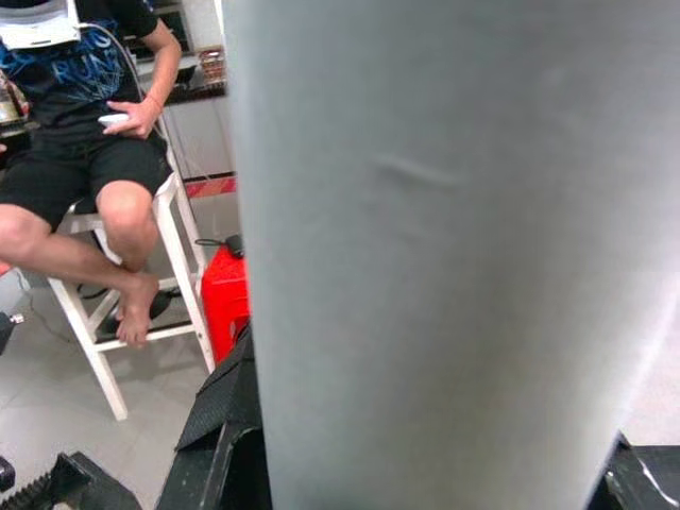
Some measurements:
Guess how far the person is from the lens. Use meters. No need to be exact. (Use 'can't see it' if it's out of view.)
1.09 m

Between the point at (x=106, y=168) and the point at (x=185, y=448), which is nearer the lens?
The point at (x=185, y=448)

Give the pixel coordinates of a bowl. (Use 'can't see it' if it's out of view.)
can't see it

